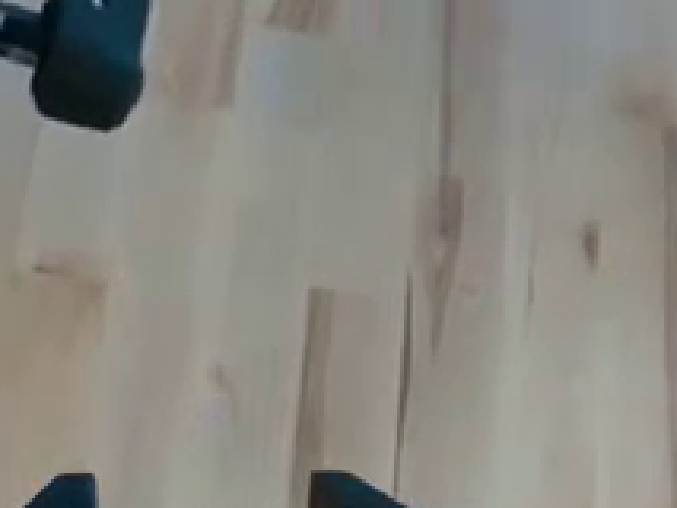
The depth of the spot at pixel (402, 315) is 472 millimetres.
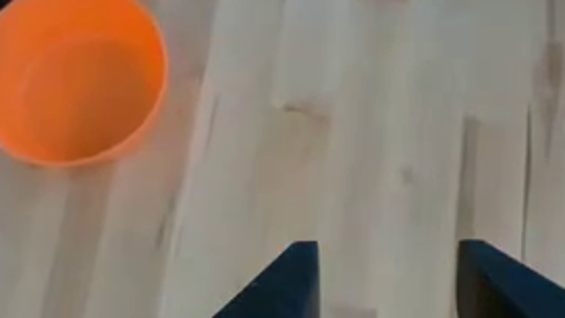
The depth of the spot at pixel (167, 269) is 424 millimetres.
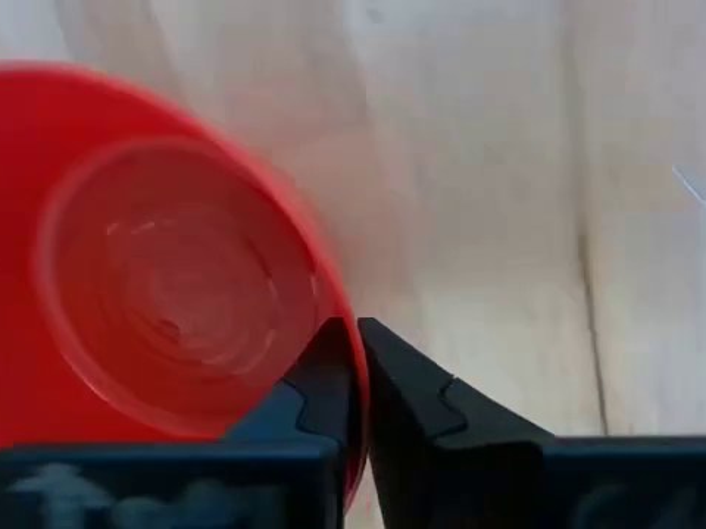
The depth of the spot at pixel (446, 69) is 101 millimetres.
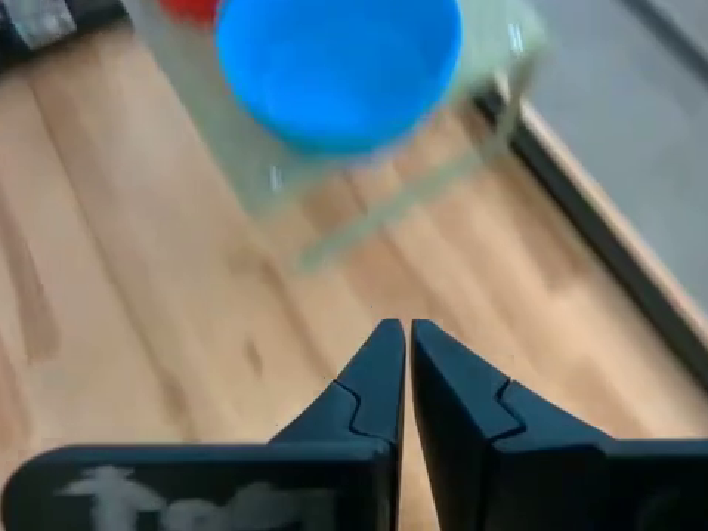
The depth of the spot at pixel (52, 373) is 387 millimetres.
